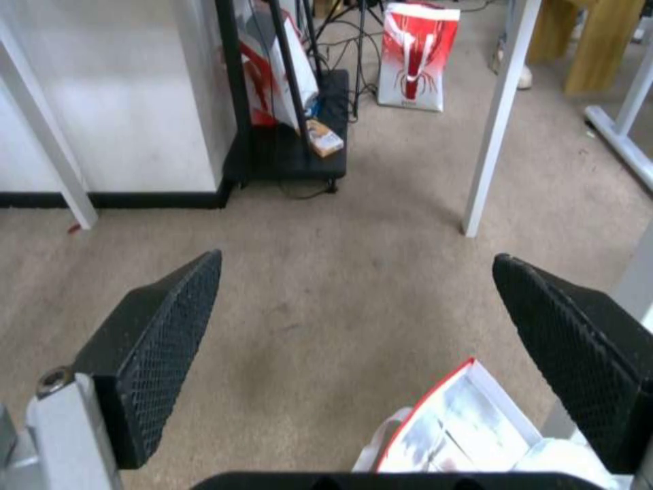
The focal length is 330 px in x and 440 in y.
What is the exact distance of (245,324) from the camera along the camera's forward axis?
0.839m

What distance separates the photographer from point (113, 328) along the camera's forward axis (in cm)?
7.7

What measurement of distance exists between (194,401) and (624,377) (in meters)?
0.777

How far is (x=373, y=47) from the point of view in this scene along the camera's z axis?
1.917 metres

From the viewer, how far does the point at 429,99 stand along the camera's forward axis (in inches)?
57.71

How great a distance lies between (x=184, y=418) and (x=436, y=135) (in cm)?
118.4

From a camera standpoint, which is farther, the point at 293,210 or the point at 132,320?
the point at 293,210

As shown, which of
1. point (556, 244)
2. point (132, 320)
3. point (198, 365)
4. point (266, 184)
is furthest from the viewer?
point (266, 184)

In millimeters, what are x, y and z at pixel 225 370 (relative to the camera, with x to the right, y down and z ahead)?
(-240, 215, 762)

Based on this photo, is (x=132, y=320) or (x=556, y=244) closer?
(x=132, y=320)

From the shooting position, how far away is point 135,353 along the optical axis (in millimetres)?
71

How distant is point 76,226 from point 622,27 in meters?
2.314

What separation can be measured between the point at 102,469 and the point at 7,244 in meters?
1.392

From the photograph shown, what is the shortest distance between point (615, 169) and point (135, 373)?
1.576 metres

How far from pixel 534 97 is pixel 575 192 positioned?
2.004ft

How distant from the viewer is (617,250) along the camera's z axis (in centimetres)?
94.2

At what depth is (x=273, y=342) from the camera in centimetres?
80.4

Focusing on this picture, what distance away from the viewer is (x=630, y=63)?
179.5 cm

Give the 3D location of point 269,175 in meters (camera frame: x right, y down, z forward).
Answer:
(-0.203, -0.181, 1.117)

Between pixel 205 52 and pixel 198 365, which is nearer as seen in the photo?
pixel 198 365

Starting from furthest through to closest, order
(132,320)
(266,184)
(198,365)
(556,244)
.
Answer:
(266,184) > (556,244) > (198,365) > (132,320)

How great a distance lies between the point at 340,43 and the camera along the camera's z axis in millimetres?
1945

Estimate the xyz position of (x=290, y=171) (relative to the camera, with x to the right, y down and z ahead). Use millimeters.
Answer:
(-129, -190, 1110)
